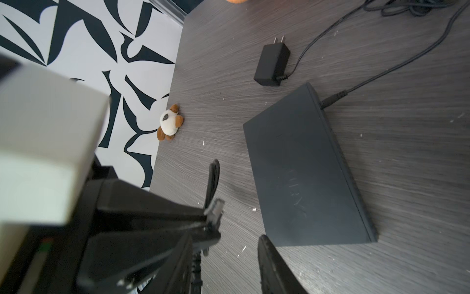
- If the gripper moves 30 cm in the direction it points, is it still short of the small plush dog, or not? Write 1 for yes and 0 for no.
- 1
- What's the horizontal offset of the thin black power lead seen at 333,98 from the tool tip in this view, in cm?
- Right by 12.0 cm.
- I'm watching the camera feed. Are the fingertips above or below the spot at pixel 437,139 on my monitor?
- Below.
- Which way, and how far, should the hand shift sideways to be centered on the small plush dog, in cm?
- Left by 13.9 cm.
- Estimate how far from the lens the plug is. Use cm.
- 23.3 cm.
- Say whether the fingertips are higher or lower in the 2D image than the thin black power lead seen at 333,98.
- Lower.
